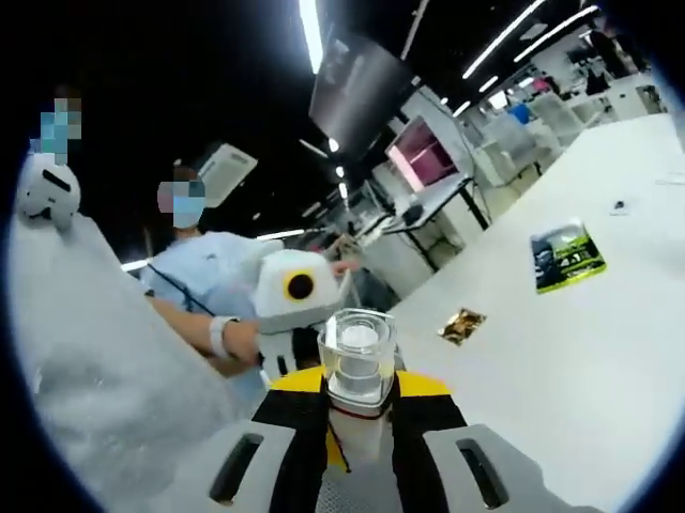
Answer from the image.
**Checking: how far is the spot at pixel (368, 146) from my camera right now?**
Approximately 0.797 m

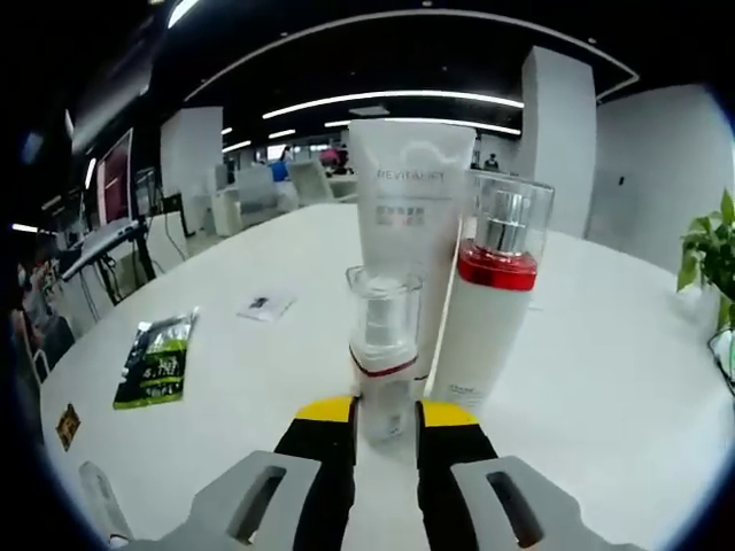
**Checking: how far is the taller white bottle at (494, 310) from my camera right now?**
Approximately 0.099 m

